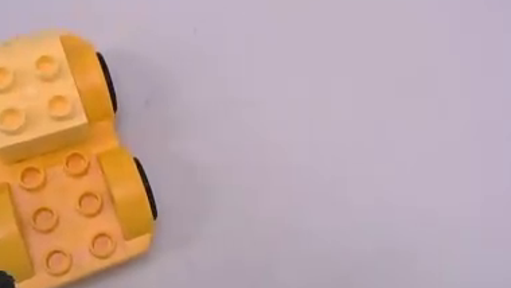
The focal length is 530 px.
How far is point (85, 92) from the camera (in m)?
0.197
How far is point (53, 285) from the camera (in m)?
0.182
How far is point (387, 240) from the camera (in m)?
0.241
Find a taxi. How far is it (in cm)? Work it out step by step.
Pixel: (57, 164)
Edges: (1, 43), (84, 276)
Size in the image = √((84 − 1)² + (276 − 43)²) = 247 px
Real size ≈ 8.9 cm
Depth = focal length × real size / size in the image = 530 × 8.9 / 247 = 19.1 cm
